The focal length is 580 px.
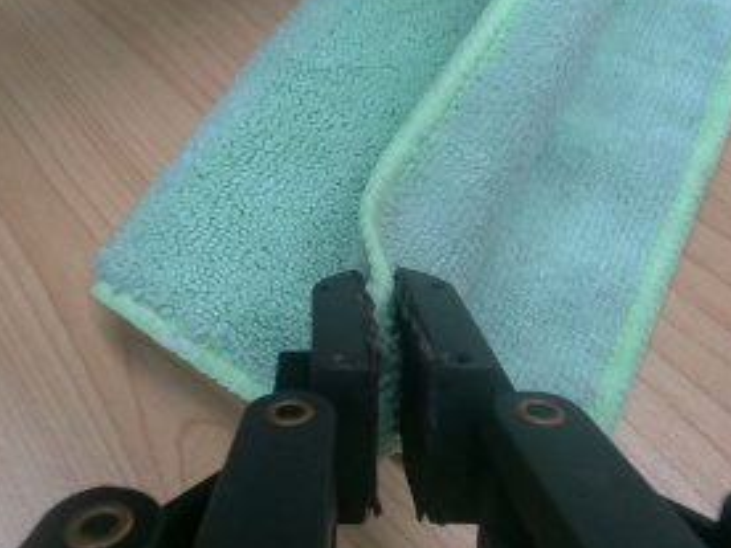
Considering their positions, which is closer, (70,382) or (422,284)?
(422,284)

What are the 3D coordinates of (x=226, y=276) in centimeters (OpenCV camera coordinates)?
(-3.2, 0.1, 12.9)

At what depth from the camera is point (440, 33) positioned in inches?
7.05

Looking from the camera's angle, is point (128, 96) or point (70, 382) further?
point (128, 96)

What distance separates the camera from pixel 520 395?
7.5 cm

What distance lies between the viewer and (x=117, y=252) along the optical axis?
13.2cm

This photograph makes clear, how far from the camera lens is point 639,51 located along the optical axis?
181mm

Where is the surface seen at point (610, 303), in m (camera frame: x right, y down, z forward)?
(0.055, 0.007, 0.133)

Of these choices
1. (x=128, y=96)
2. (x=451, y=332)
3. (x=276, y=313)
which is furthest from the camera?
(x=128, y=96)

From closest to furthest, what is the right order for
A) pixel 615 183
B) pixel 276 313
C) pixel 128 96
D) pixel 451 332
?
pixel 451 332 < pixel 276 313 < pixel 615 183 < pixel 128 96

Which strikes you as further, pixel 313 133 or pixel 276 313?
pixel 313 133

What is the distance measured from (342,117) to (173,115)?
5.7 centimetres

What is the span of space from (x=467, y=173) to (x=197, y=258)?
7.2 centimetres

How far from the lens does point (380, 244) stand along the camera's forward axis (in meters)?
0.133

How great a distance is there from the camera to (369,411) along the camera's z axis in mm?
76

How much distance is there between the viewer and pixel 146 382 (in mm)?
140

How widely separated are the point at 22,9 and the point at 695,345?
0.801 ft

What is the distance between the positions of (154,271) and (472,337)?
0.256 ft

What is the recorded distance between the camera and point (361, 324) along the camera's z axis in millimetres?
87

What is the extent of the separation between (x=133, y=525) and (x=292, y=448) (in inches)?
0.71

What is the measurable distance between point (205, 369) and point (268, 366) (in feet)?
0.045

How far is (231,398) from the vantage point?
13.0cm

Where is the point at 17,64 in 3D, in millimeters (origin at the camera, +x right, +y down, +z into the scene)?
(-121, -73, 192)
